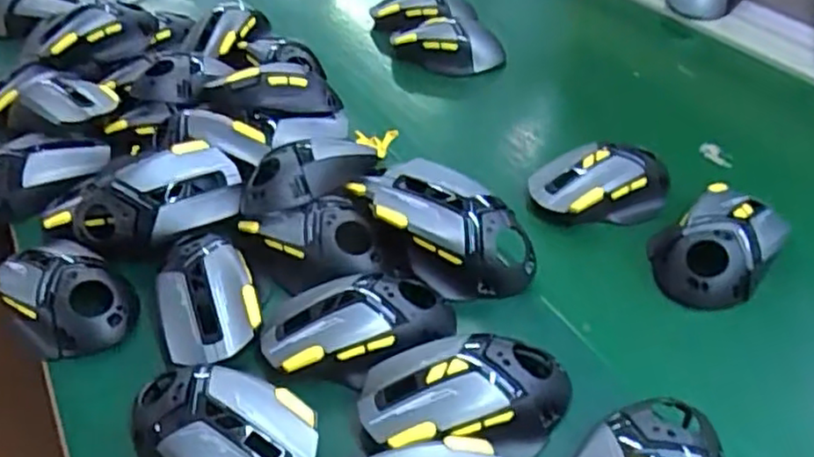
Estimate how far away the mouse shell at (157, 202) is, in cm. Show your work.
Edges: (72, 232), (238, 168)
Real size ≈ 12.8 cm
Size in pixels = √((238 − 72)² + (232 − 168)²) = 178 px
Focal length ≈ 660 px
Distance = focal length × real size ÷ size in pixels = 660 × 12.8 ÷ 178 = 47.5 cm
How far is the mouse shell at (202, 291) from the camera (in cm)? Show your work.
Edges: (208, 233), (208, 364)
Real size ≈ 8.5 cm
Size in pixels = 364 − 233 = 131 px
Distance = focal length × real size ÷ size in pixels = 660 × 8.5 ÷ 131 = 42.8 cm
